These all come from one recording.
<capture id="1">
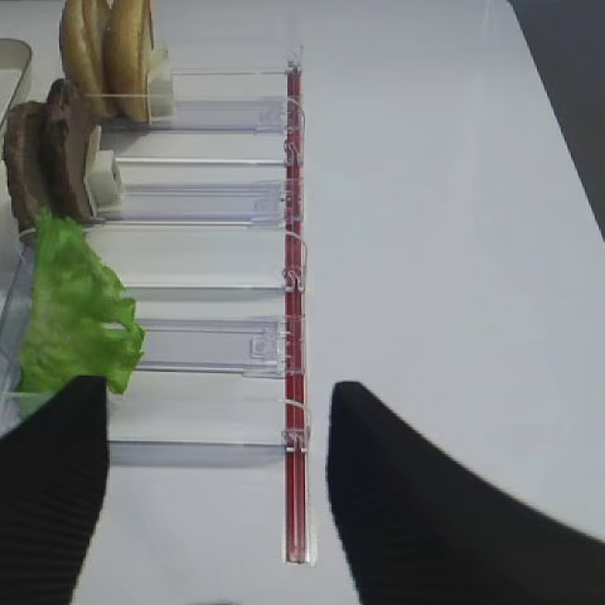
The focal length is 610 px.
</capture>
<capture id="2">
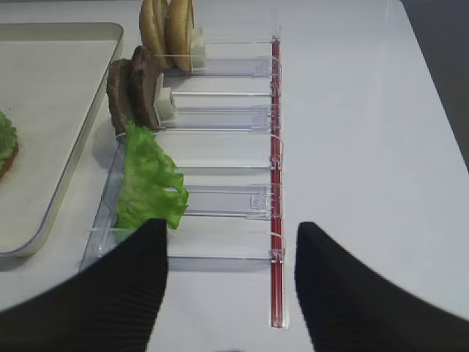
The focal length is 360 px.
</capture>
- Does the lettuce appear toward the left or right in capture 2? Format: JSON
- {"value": "left"}
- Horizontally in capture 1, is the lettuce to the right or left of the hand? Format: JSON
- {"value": "left"}
